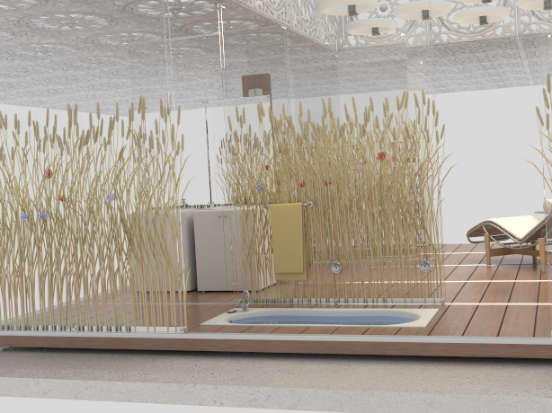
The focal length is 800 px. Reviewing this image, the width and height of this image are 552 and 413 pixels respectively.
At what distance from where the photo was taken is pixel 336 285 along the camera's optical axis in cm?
663

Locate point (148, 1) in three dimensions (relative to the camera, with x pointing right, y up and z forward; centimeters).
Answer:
(-91, 147, 567)

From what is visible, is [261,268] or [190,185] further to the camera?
[190,185]

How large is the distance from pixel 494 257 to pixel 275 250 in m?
3.71

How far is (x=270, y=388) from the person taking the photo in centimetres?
480

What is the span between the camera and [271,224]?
6.70m

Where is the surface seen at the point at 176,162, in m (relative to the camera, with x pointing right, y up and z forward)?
(-0.72, 0.32, 5.75)

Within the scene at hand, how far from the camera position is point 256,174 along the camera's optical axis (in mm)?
6809

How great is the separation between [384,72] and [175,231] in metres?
2.14

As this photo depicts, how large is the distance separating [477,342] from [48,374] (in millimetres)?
2855

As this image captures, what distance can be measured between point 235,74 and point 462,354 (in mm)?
3107

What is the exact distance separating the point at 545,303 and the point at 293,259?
201cm

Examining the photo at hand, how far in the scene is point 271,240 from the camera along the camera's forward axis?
6.80 m

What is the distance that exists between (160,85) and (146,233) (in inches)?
42.3

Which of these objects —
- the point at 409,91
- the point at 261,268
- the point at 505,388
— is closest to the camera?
the point at 505,388

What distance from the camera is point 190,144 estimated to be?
835 cm

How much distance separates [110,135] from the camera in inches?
230

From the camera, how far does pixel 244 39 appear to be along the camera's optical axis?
6.78 meters

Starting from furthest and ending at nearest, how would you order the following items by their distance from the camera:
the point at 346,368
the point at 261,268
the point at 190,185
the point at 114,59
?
the point at 190,185, the point at 261,268, the point at 114,59, the point at 346,368

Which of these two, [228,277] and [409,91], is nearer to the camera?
[409,91]

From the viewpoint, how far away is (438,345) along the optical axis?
5148mm

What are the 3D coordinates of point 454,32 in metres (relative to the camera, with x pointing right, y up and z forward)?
(2.50, 2.44, 11.13)

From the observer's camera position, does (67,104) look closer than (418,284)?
Yes
